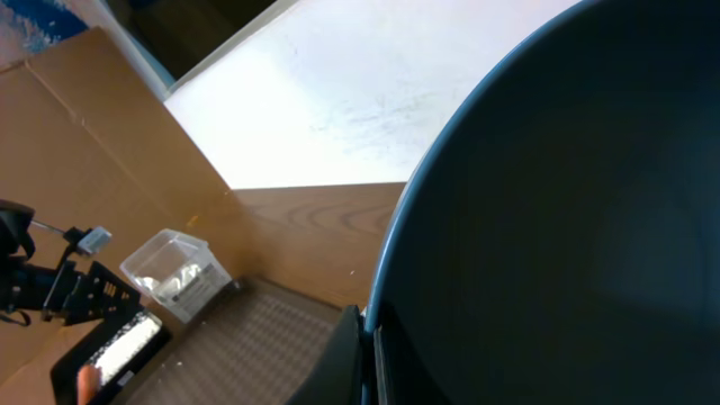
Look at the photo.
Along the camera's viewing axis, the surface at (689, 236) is 14.0 centimetres out.
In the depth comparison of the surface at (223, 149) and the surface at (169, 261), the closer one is the surface at (169, 261).
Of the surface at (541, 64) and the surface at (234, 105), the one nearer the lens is the surface at (541, 64).
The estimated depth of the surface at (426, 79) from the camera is 51.6 centimetres.
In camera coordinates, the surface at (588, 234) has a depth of 13.6 centimetres.
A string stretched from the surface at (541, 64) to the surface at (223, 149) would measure 110.4 centimetres.
